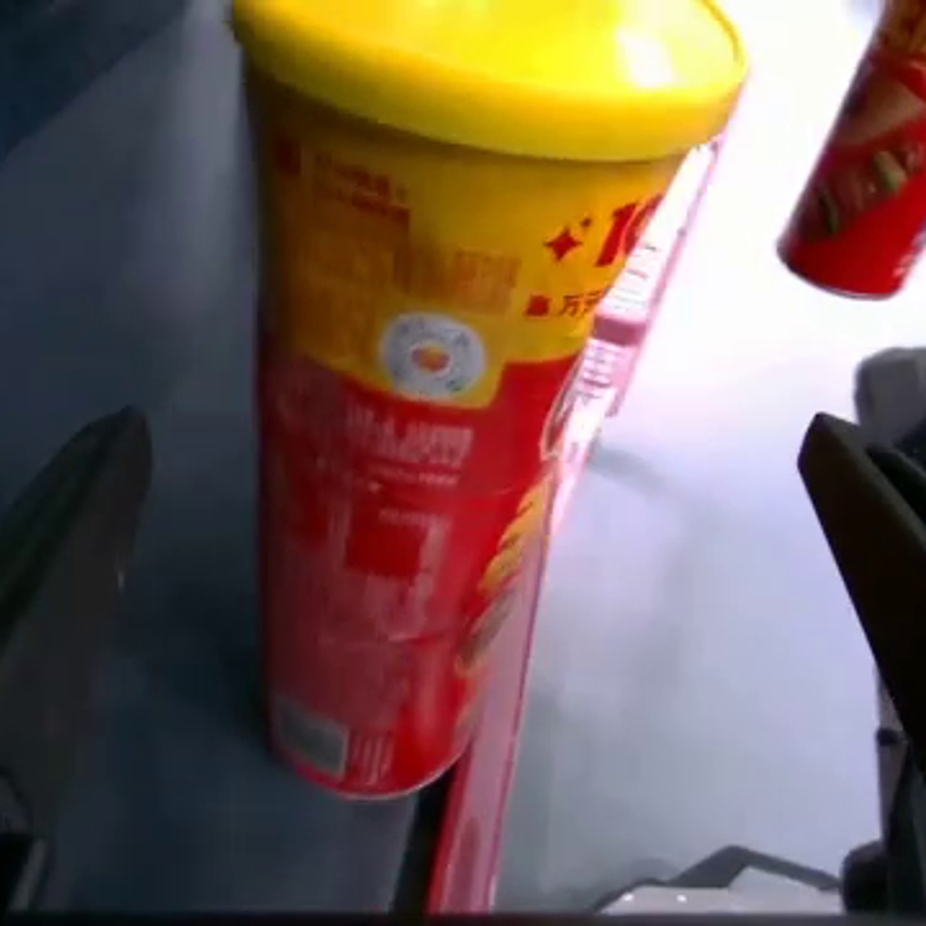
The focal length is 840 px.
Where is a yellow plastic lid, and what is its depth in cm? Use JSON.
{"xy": [549, 78], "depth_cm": 10.0}
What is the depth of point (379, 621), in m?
0.182
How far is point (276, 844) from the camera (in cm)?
23.6
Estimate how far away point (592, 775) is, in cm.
122.8
